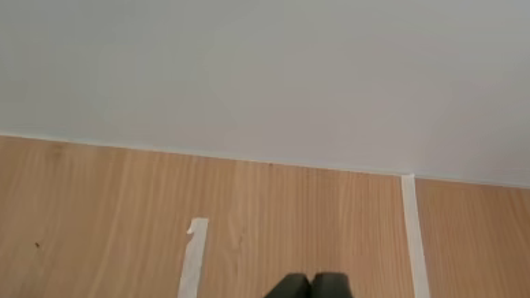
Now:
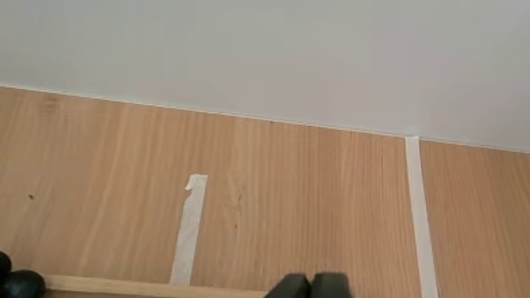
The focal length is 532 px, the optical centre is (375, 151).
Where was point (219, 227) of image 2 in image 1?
[220, 271]
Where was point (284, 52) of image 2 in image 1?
[282, 99]
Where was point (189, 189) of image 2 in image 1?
[190, 233]
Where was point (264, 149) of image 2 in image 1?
[263, 191]
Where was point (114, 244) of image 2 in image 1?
[117, 290]
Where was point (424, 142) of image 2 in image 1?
[419, 180]
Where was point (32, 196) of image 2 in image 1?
[38, 244]
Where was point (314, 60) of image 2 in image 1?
[311, 106]
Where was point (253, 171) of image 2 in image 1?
[253, 214]
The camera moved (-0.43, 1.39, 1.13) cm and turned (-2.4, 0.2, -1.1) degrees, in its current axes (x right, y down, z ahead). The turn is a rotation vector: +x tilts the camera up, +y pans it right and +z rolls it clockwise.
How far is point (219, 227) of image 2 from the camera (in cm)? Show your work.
In image 1: (220, 271)
Lens distortion: small
With the camera's turn undone = (220, 271) rotated by (2.4, -0.2, 1.1) degrees = (217, 245)
Shift in y = 245 - 227 = 18 px
Pixels from centre = 245 - 151 = 94 px
Depth = (focal length × move down - pixels from centre × move ahead) / shift = (532 × 1.39 - 94 × 1.13) / 18 = (739.48 - 106.22) / 18 = 633.26 / 18 = 35.2 cm
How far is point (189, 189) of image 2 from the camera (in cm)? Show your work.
In image 1: (190, 233)
Lens distortion: small
With the camera's turn undone = (190, 233) rotated by (2.4, -0.2, 1.1) degrees = (188, 207)
Shift in y = 207 - 189 = 18 px
Pixels from centre = 207 - 151 = 56 px
Depth = (focal length × move down - pixels from centre × move ahead) / shift = (532 × 1.39 - 56 × 1.13) / 18 = (739.48 - 63.28) / 18 = 676.2 / 18 = 37.6 cm
